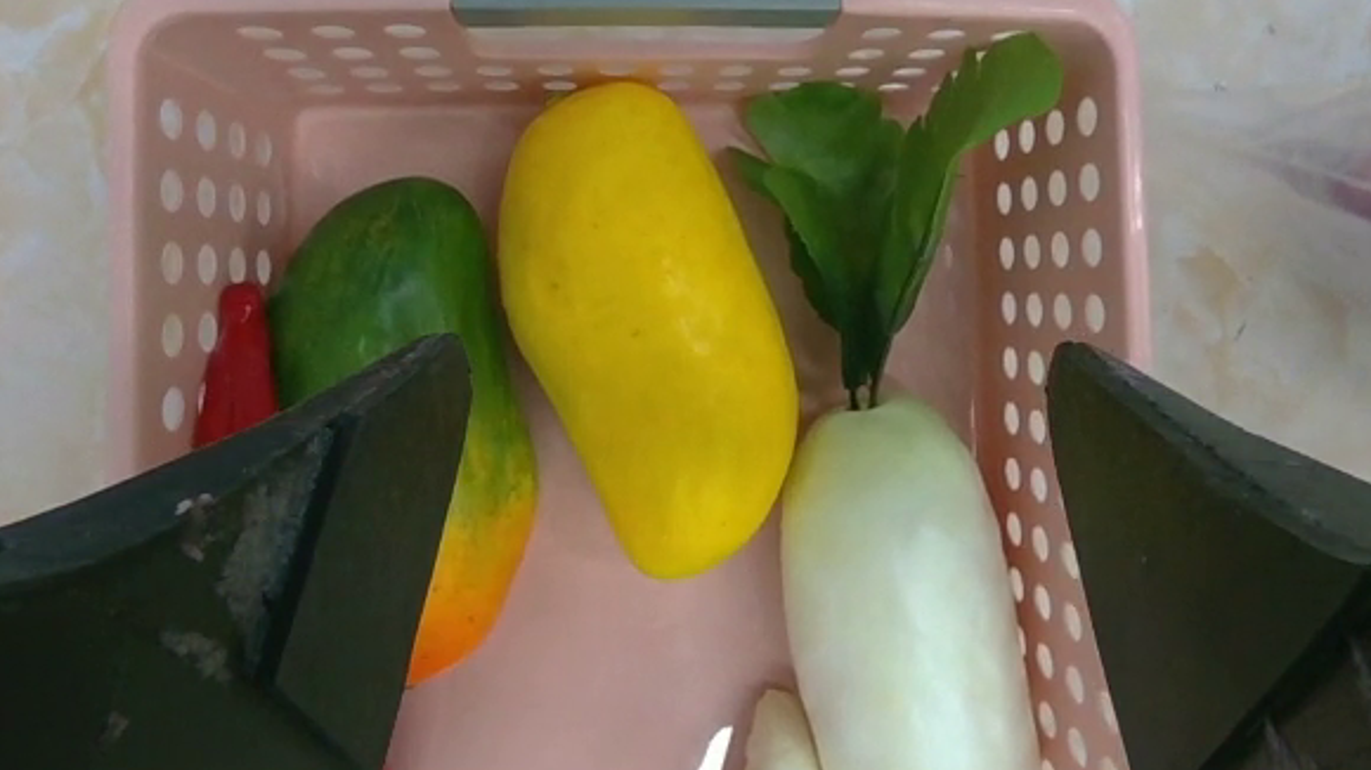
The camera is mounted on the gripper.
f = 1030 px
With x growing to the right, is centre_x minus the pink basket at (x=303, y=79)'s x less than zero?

No.

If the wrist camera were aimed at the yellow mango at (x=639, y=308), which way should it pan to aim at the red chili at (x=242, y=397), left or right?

Left.

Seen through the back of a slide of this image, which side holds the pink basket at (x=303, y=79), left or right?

Right.

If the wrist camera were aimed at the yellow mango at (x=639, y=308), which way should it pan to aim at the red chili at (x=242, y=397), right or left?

Left.

